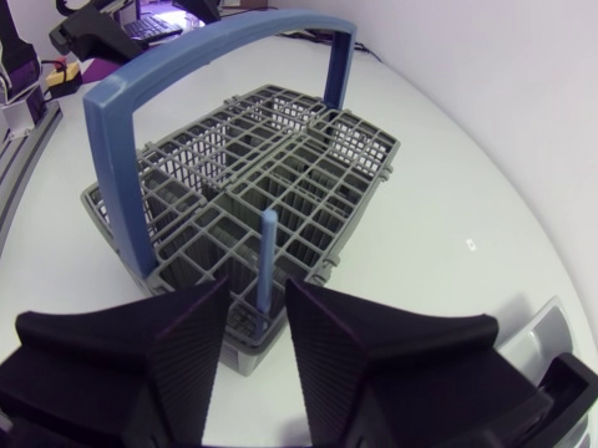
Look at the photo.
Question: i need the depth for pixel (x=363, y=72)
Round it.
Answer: Around 69 centimetres.

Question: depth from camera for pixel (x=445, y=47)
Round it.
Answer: 56 centimetres.

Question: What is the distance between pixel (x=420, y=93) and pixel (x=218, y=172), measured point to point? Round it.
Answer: That's roughly 71 centimetres.

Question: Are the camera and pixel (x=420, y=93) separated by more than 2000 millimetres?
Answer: no

